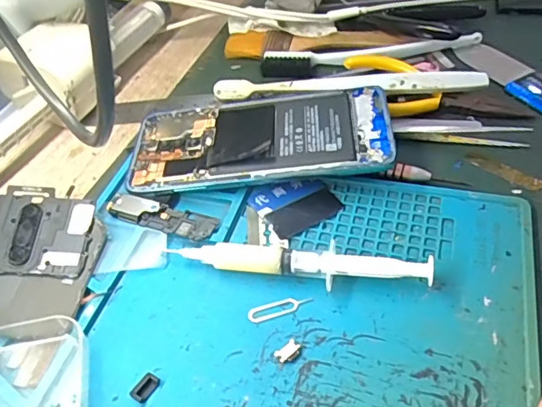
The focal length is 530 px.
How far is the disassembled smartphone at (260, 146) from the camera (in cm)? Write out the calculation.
Edge pixels: (131, 159), (392, 131)
Actual span parallel to the image plane ≈ 16.5 cm
Apparent span = sqrt((392 - 131)^2 + (159 - 131)^2) = 262 px
Distance = focal length * actual span / apparent span = 530 * 16.5 / 262 = 33.4 cm
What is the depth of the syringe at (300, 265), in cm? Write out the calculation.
Edge pixels: (188, 258), (431, 255)
Actual span parallel to the image plane ≈ 12.6 cm
Apparent span = sqrt((431 - 188)^2 + (258 - 255)^2) = 243 px
Distance = focal length * actual span / apparent span = 530 * 12.6 / 243 = 27.5 cm
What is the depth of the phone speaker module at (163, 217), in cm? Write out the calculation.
Edge pixels: (108, 201), (214, 232)
Actual span parallel to the image plane ≈ 6.4 cm
Apparent span = sqrt((214 - 108)^2 + (232 - 201)^2) = 110 px
Distance = focal length * actual span / apparent span = 530 * 6.4 / 110 = 30.8 cm
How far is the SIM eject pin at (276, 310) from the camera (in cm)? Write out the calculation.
Edge pixels: (247, 318), (312, 299)
Actual span parallel to the image plane ≈ 3.4 cm
Apparent span = sqrt((312 - 247)^2 + (318 - 299)^2) = 68 px
Distance = focal length * actual span / apparent span = 530 * 3.4 / 68 = 26.5 cm
